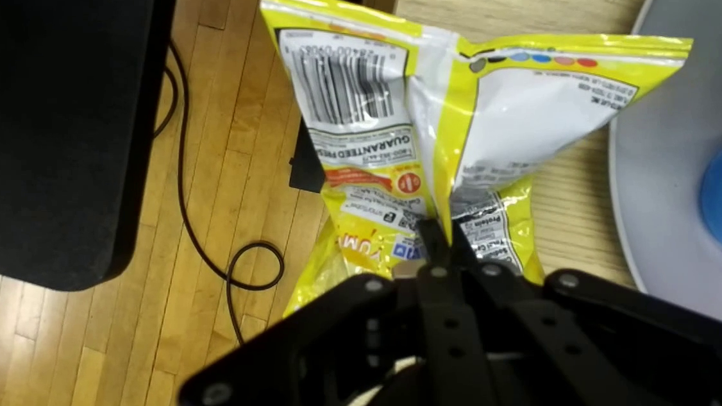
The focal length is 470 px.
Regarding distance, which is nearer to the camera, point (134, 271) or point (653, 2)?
point (653, 2)

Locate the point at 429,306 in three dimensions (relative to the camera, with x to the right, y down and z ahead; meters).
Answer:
(0.015, 0.023, 0.105)

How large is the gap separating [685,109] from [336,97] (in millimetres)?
153

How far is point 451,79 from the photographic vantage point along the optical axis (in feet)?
0.464

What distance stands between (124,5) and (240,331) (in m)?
0.923

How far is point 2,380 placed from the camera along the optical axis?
1083 millimetres

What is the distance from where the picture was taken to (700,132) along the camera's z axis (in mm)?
199

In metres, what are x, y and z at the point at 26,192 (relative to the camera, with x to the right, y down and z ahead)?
(-0.128, -0.004, 0.178)

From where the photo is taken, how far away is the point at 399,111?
5.81 inches

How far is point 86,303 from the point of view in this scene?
1046 mm

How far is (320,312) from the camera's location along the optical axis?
4.32 inches

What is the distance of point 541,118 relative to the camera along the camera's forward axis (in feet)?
0.466

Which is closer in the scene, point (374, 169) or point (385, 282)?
point (385, 282)

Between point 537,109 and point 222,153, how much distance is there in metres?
0.899

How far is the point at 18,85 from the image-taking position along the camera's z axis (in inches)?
6.87

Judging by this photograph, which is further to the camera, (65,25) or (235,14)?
(235,14)

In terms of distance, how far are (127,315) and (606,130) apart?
1.074m

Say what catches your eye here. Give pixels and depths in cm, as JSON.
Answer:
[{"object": "yellow bag", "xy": [366, 144], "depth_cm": 15.5}]
